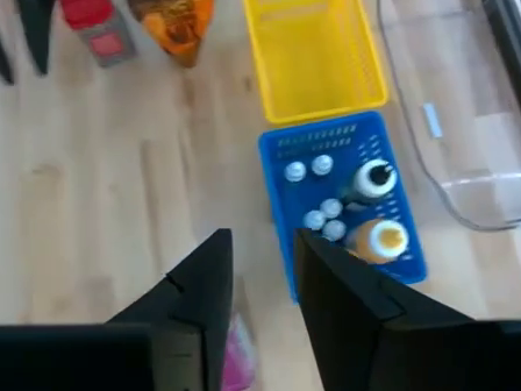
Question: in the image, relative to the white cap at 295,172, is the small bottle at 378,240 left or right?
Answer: right

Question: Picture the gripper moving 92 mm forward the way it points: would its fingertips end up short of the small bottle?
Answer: Yes.

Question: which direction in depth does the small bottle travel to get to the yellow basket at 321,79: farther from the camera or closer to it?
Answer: farther

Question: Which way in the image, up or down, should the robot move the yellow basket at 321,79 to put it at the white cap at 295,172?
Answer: down

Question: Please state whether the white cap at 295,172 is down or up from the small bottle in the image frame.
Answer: up

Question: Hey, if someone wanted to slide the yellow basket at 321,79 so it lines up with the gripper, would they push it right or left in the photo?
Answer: left

